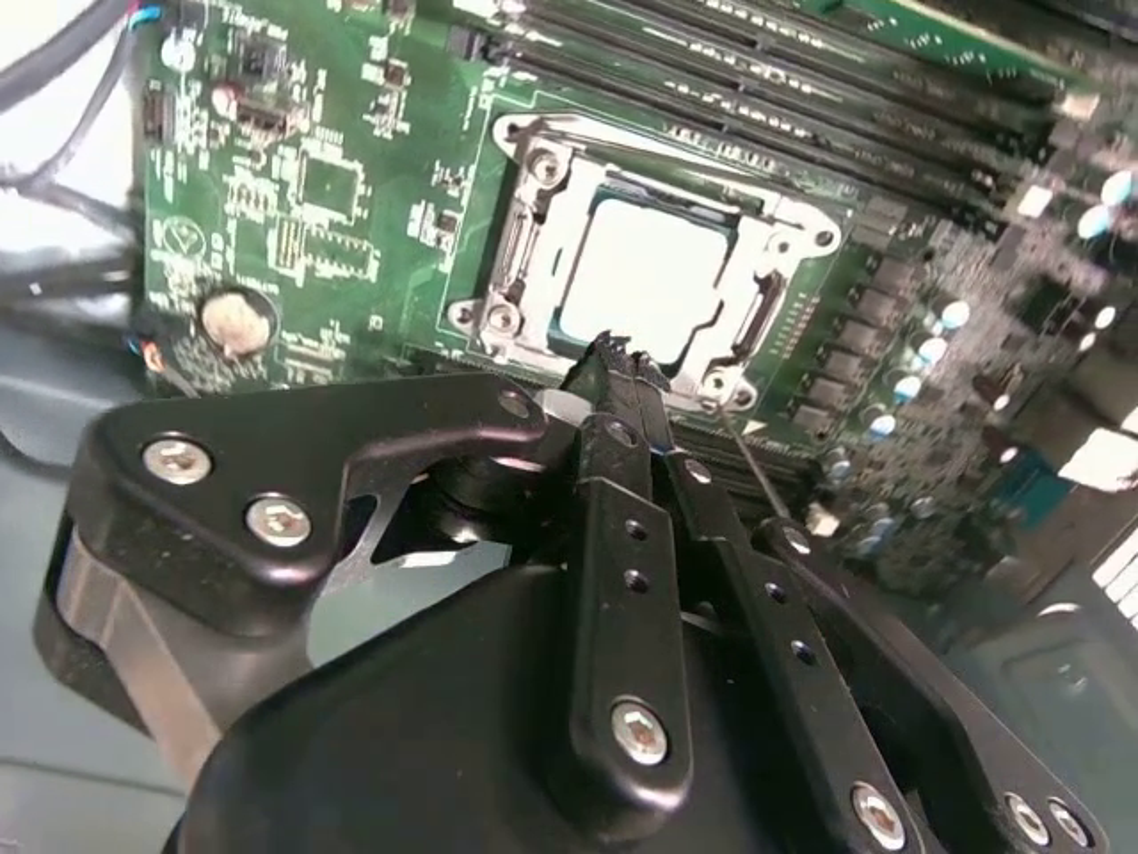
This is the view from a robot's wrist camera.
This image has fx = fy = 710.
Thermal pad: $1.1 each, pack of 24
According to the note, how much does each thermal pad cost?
$1.1
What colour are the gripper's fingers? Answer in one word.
Black
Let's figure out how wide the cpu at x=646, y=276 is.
approximately 43 mm
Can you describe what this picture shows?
A black robotic gripper reaches over a green circuit board with a processor held in a metal frame, next to rows of dark memory slots.
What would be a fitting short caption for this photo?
Robot gripper over a computer motherboard
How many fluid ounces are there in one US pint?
There are 16 US fluid ounces in one US pint.
